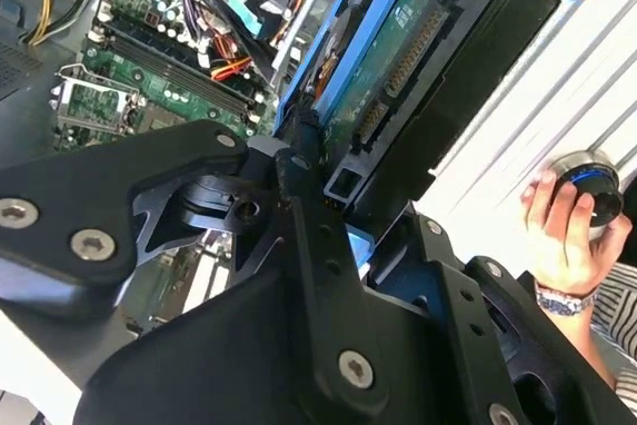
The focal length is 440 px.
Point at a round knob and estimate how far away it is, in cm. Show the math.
Position in the image: (586, 186)
Edges: (565, 156), (618, 213)
Size in the image = √((618 − 565)² + (213 − 156)²) = 78 px
Actual size ≈ 7.3 cm
Depth = focal length × actual size / size in the image = 440 × 7.3 / 78 = 41.2 cm
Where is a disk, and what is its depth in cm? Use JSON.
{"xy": [401, 58], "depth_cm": 11.6}
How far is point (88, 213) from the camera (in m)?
0.070
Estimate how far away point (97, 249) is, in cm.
6.5
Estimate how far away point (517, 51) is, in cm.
10.6
